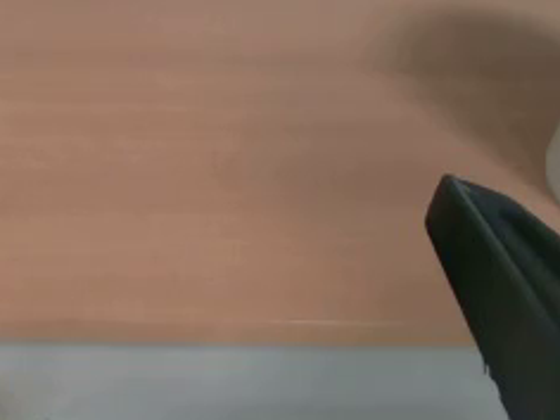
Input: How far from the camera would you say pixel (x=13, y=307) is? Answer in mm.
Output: Roughly 389 mm from the viewpoint.
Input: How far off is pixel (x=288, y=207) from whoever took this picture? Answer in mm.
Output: Depth: 480 mm.
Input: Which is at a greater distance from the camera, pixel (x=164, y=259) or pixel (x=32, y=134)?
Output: Pixel (x=32, y=134), I'd say.
